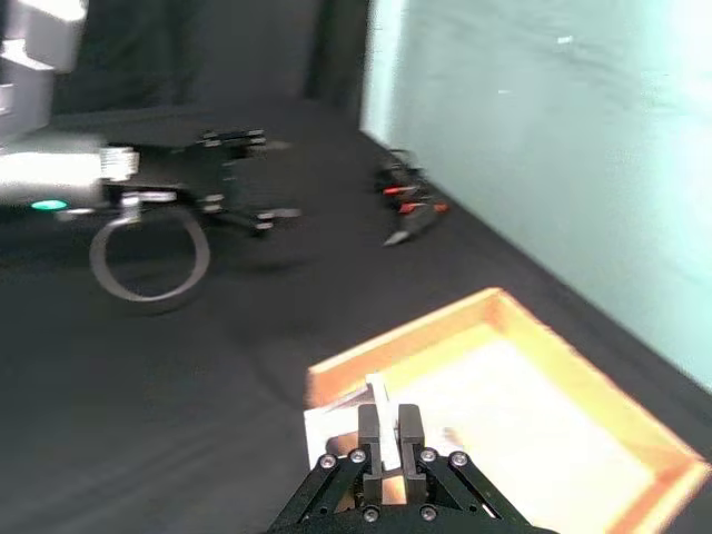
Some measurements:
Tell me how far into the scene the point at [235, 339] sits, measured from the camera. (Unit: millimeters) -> That's 376 mm.
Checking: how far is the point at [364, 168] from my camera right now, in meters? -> The depth is 0.645 m.
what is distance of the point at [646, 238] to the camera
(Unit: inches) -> That's 26.4 in.
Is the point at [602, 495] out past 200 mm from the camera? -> yes
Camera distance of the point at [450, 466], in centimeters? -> 13.2 cm or so.
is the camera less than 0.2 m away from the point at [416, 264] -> no
